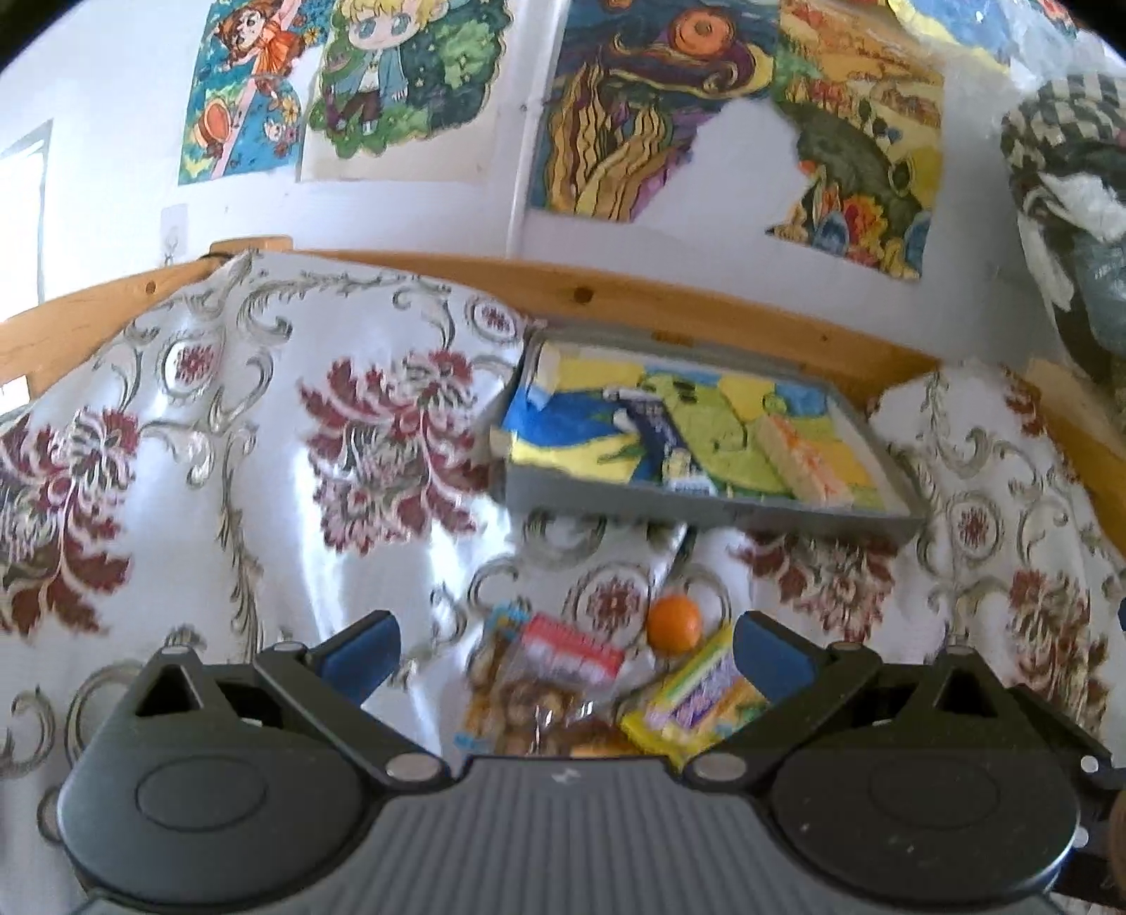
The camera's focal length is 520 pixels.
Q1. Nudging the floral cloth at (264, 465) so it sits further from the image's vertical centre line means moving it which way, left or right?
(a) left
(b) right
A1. (a) left

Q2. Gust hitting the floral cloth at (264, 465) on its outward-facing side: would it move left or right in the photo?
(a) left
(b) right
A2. (b) right

